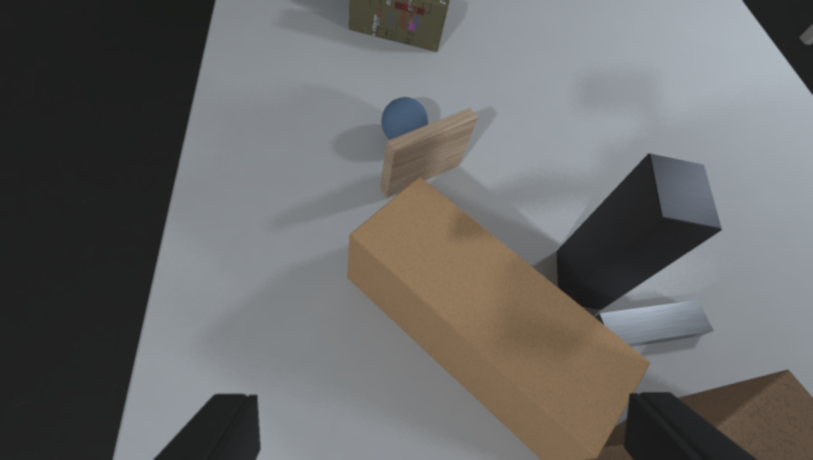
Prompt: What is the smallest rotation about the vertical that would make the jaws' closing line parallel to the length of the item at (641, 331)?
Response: 10°

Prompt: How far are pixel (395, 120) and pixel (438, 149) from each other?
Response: 0.050 m

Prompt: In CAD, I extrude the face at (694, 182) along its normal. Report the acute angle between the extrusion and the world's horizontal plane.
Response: 90°

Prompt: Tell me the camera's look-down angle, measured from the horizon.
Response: 59°

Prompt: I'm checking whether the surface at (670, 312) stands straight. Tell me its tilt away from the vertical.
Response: 90°

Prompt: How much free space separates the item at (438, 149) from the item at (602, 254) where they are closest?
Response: 0.116 m

